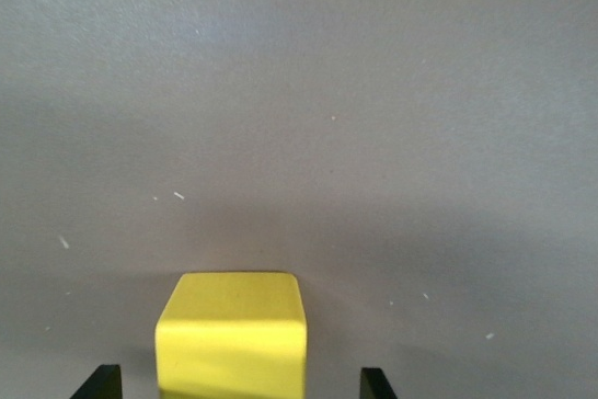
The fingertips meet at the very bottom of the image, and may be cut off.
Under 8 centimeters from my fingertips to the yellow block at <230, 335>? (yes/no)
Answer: Yes.
